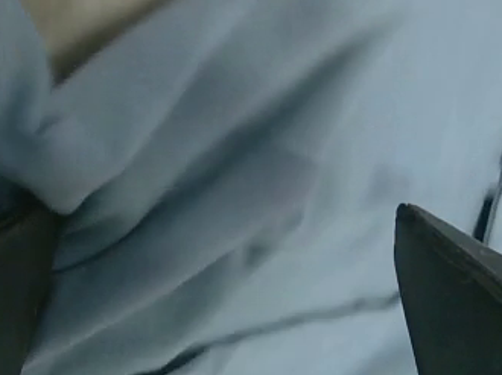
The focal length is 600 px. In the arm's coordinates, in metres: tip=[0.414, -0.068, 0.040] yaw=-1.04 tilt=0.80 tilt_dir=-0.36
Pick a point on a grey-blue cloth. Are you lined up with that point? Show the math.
Grey-blue cloth: at (231, 155)
Spot straight below the gripper: (176, 183)
Error right in the picture ≈ 0.020 m
Error up in the picture ≈ 0.002 m
Picture right, in the arm's axes = (cos(yaw), sin(yaw)) = (cos(-1.04), sin(-1.04)) = (0.506, -0.862)
Picture up, in the arm's axes = (-sin(yaw), cos(yaw)) = (0.862, 0.506)
Move = error right · picture right + error up · picture up = 0.020 · (0.506, -0.862) + 0.002 · (0.862, 0.506) = (0.012, -0.016) m
Goal = tip + move = (0.414, -0.068) + (0.012, -0.016) = (0.426, -0.084) m
Length of the move = √(0.012² + (-0.016)²) = 0.02000 m
Lined up (within 0.02 m)? 0.02000 ≥ 0.02, so no
